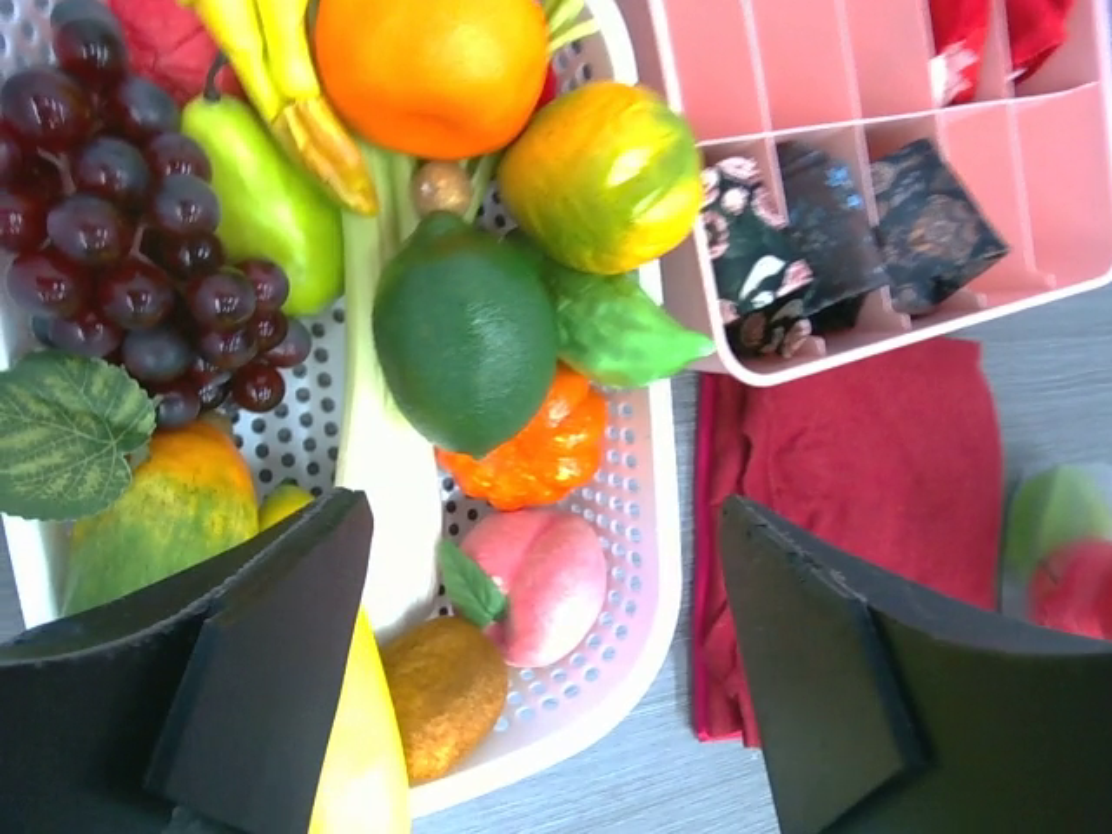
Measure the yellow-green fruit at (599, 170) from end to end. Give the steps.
Physical size ≈ 6.5 cm
Edges: (540, 111), (675, 246)
Apparent size = √((675 − 540)² + (246 − 111)²) = 191 px
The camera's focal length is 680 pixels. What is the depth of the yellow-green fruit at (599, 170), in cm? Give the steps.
Depth = focal length × physical size / apparent size = 680 × 6.5 / 191 = 23.1 cm
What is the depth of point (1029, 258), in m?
0.404
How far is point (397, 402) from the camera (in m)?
0.249
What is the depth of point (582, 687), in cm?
30.7
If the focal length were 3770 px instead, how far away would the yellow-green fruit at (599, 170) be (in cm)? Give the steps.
Depth = focal length × physical size / apparent size = 3770 × 6.5 / 191 = 128.3 cm
